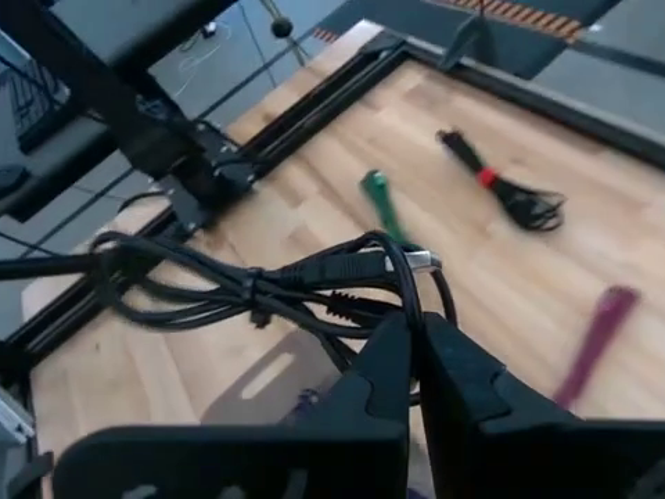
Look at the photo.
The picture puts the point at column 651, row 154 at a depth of 42.7 cm.
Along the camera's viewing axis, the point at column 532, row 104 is 53.3 cm out.
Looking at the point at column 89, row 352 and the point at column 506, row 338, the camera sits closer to the point at column 506, row 338.
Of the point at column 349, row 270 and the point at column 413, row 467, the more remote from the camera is the point at column 413, row 467.
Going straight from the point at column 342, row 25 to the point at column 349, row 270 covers 292.7 cm.
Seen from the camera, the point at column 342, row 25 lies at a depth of 273.1 cm.
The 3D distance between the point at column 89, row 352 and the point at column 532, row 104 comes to 66.9 cm.
